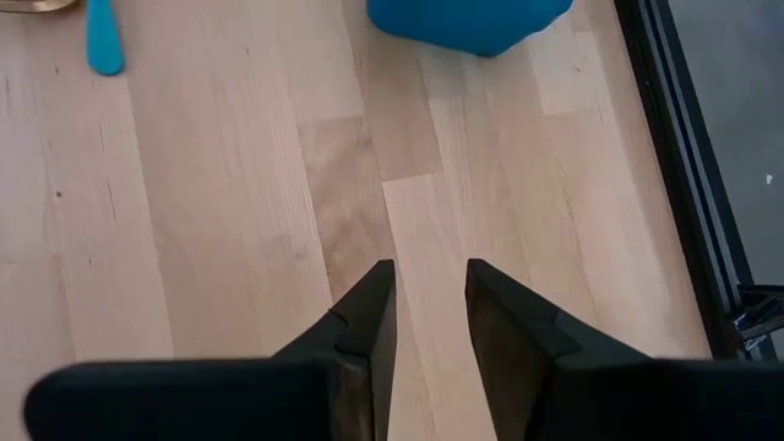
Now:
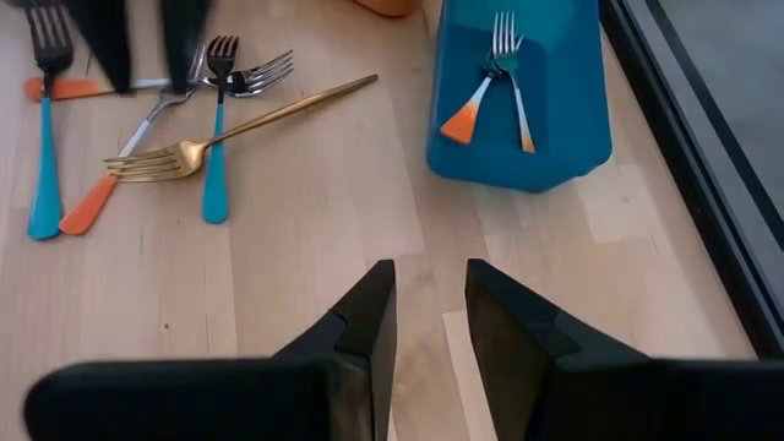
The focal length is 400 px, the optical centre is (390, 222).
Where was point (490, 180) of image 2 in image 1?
[438, 37]
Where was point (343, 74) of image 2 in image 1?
out of view
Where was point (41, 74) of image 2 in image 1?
out of view
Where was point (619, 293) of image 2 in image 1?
[561, 165]
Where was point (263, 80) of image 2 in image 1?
out of view
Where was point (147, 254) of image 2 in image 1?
[19, 108]
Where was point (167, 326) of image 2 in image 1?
[59, 194]
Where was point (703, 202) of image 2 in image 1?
[653, 75]
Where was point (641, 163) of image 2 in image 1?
[597, 31]
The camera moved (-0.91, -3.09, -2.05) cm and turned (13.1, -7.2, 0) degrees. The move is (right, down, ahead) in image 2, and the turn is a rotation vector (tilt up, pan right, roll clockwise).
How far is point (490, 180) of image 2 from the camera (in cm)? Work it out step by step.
Same point in image 1: (438, 37)
Lens distortion: small
Corrected for the turn = (438, 37) rotated by (-13.1, 7.2, 0) degrees = (485, 136)
Disparity in y = 136 − 180 = -44 px
Pixels from centre = 136 − 222 = -86 px
Depth = (focal length × move down − pixels from centre × move ahead) / disparity = (400 × (-3.09) − (-86) × (-2.05)) / (-44) = (-1236 − 176.3) / (-44) = -1412.3 / (-44) = 32.1 cm
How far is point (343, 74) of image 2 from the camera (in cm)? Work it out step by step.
Same point in image 1: out of view, so can't triangulate
Depth by eye ≈ 34.6 cm
